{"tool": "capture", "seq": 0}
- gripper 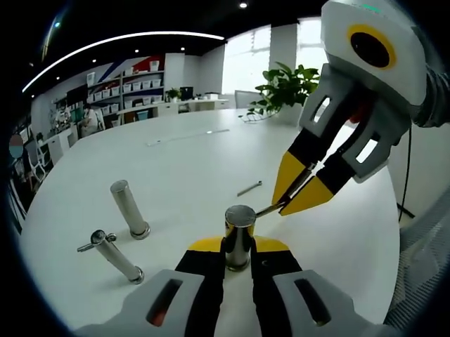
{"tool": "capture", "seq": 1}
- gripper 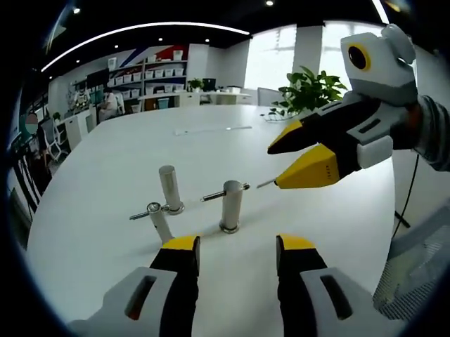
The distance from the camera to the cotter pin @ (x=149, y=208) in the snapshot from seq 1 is 10.9 cm.
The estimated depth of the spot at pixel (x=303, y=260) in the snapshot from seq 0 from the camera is 11.9 cm.
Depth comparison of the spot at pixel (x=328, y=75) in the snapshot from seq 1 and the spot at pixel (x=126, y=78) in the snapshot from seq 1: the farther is the spot at pixel (x=126, y=78) in the snapshot from seq 1.
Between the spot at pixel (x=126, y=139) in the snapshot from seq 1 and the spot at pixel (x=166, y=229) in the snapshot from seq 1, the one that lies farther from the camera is the spot at pixel (x=126, y=139) in the snapshot from seq 1.
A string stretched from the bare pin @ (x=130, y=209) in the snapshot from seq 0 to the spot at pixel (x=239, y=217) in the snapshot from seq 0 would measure 10.5 cm.
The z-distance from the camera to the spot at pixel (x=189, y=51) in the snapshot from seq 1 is 381.9 cm.
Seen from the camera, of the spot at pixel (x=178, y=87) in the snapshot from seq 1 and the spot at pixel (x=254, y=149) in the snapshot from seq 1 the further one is the spot at pixel (x=178, y=87) in the snapshot from seq 1.
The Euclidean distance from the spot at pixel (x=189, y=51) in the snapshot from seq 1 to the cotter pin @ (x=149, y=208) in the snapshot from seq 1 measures 592.1 cm.
